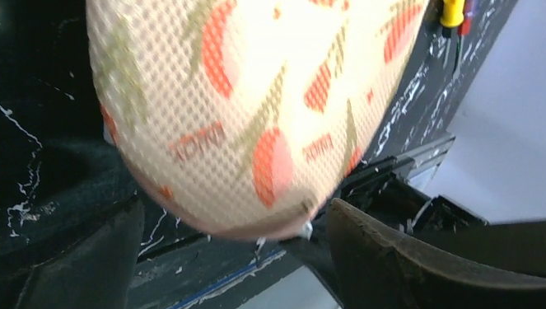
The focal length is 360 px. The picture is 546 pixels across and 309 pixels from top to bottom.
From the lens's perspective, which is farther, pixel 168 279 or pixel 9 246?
pixel 168 279

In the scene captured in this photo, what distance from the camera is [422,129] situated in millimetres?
519

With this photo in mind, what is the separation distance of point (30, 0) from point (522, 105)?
2.261 feet

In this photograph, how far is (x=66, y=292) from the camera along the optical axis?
0.250 feet

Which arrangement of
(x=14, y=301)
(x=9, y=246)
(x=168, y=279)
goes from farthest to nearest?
(x=168, y=279) > (x=9, y=246) > (x=14, y=301)

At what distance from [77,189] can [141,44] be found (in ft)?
0.30

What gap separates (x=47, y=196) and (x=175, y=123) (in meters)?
0.08

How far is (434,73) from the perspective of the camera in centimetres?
43.3

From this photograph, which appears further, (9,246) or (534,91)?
(534,91)

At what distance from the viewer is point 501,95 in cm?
62.1

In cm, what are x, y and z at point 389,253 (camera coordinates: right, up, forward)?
(2.8, -2.4, 8.9)

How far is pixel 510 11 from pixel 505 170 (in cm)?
25.8

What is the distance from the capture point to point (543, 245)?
16.8 cm

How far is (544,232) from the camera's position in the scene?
17.1cm

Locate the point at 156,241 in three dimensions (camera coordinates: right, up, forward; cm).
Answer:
(-6.9, -5.1, 20.5)

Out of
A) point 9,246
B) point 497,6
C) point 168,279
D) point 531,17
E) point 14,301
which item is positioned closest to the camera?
point 14,301

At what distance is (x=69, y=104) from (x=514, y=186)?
2.306ft

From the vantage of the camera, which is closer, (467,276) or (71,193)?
(467,276)

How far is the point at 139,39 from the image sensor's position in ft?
0.28

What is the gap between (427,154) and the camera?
61.1cm

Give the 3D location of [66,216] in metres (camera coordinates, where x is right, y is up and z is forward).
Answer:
(-0.092, -0.028, 0.150)

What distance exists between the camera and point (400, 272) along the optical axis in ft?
0.27

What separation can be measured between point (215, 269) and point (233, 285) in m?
0.04
